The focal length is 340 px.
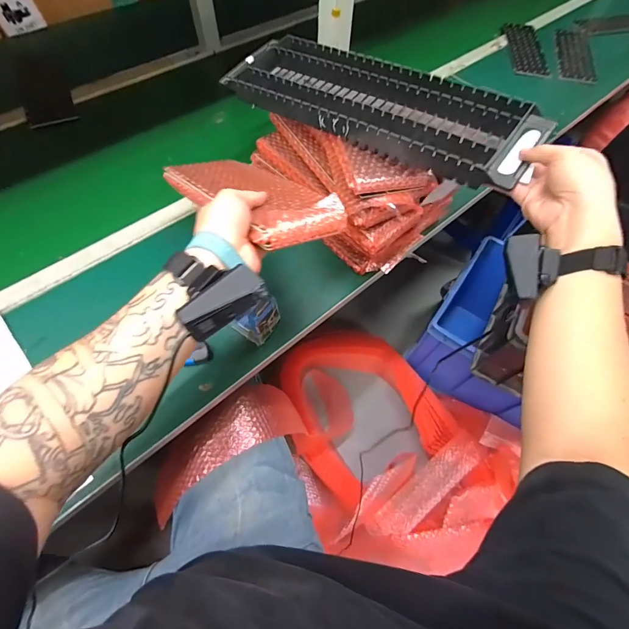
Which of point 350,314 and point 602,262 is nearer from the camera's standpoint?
point 602,262

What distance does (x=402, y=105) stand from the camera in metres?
0.49

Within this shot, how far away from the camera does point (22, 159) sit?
0.84m

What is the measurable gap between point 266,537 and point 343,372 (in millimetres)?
804

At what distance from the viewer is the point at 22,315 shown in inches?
20.45

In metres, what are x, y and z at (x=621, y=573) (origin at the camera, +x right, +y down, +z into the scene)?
(0.188, 0.159, 0.210)

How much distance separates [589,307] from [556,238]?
0.08 m

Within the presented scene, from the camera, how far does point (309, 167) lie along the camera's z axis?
53.6cm

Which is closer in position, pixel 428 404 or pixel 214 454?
pixel 214 454

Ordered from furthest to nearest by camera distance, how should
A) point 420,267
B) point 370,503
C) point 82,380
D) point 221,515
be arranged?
point 420,267 > point 370,503 > point 221,515 > point 82,380

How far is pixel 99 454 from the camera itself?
10.79 inches

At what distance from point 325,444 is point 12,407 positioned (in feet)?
2.90

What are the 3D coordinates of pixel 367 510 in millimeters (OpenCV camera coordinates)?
(145, 538, 944)

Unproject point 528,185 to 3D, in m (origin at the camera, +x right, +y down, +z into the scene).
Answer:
(0.243, -0.146, 0.391)

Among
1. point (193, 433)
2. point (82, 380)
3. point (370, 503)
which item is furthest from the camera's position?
point (370, 503)

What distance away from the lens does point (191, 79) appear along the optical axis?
1163mm

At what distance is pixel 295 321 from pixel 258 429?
19.4cm

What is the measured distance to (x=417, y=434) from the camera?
1.07m

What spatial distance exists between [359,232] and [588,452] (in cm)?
35.7

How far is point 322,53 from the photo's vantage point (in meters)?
0.53

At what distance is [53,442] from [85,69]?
110.6cm

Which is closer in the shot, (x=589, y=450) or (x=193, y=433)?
(x=589, y=450)

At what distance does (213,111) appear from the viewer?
77.8 cm
